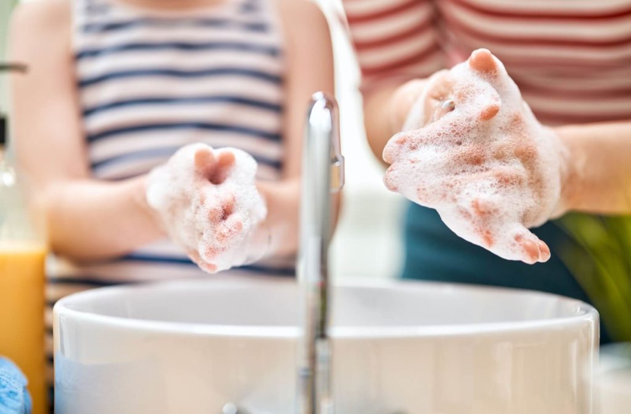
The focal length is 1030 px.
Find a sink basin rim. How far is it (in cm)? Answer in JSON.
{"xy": [337, 333], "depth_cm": 76.5}
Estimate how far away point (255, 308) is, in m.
1.033
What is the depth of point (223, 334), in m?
0.766
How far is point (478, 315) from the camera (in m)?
0.999
